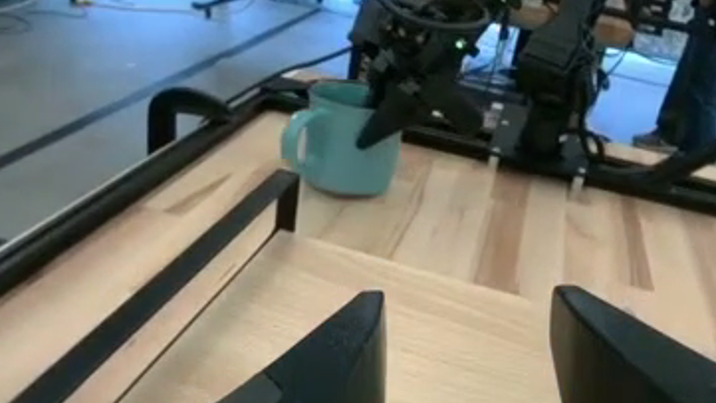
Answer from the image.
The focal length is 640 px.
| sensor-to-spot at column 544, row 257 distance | 62.3 cm. |
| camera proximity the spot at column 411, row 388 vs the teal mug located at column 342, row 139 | The spot at column 411, row 388. |
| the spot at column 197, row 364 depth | 23.4 cm. |
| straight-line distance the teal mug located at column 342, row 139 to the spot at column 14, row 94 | 280.7 cm. |
